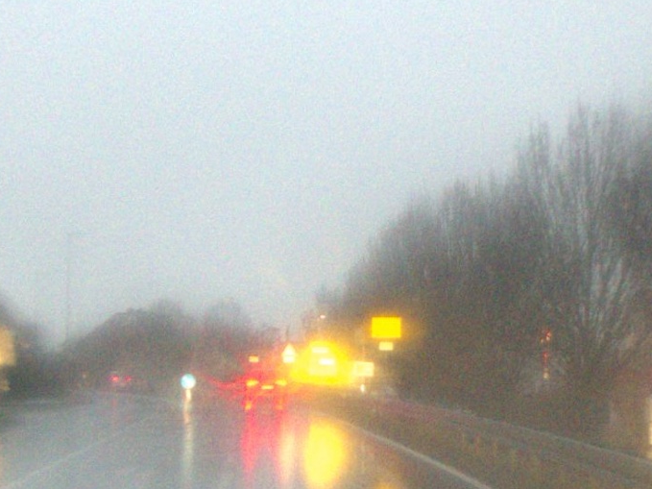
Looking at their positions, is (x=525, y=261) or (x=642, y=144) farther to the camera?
(x=525, y=261)

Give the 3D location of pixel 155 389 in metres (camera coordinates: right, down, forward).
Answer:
(-7.65, 6.19, 69.05)

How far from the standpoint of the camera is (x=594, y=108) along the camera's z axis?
33947 mm

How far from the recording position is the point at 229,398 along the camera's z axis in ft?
227

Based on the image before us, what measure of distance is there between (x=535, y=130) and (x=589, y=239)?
9.50 ft

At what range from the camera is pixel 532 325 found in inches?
1312

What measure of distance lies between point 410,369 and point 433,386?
87cm

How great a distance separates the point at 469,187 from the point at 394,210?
3.71m

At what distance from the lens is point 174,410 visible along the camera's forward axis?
226 ft

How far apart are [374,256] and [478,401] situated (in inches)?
239

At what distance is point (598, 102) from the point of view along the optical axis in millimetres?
34188

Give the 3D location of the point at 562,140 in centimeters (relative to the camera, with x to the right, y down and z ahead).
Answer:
(514, -214, 3407)

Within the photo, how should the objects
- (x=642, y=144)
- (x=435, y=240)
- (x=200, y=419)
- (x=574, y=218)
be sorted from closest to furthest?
(x=642, y=144)
(x=574, y=218)
(x=435, y=240)
(x=200, y=419)

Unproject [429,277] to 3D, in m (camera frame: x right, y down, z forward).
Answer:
(3.22, 0.97, 48.38)

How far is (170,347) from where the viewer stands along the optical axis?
69138 millimetres

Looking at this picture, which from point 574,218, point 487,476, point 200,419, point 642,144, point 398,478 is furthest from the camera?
point 200,419

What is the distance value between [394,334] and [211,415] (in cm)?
2240

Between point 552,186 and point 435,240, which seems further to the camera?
point 435,240

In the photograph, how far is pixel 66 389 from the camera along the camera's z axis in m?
77.0

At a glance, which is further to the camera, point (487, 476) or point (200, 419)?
point (200, 419)

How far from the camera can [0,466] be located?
70.6 meters

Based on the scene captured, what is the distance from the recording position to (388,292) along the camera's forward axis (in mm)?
48492

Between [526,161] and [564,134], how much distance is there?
3.32 feet
